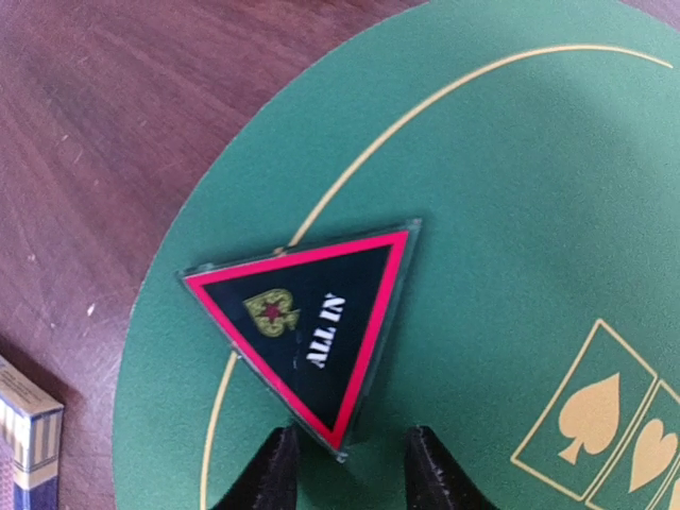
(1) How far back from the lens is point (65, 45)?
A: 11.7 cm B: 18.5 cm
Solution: A
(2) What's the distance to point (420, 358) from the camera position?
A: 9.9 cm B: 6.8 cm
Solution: A
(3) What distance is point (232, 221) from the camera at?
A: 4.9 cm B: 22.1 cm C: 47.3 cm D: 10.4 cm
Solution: D
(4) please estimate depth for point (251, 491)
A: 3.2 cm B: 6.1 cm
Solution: B
